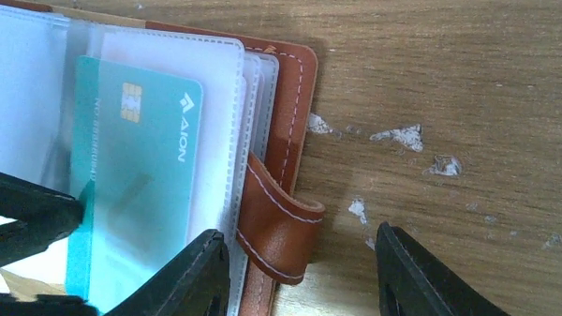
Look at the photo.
Getting the teal credit card at pixel (136,116) to the strap at pixel (277,227) means moving it which way on screen, right or left?

right

On screen, relative to the teal credit card at pixel (136,116), is the strap at pixel (277,227) up or down?

down

